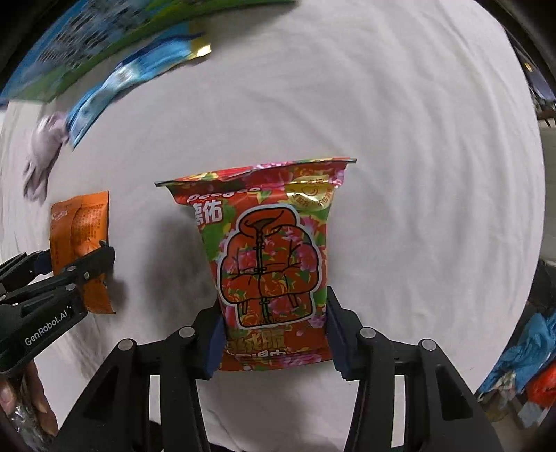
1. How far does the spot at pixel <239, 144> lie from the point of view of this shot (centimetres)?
about 11.2 cm
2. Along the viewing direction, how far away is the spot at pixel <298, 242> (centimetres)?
about 9.3 cm
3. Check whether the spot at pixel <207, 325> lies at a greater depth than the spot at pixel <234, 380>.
nope
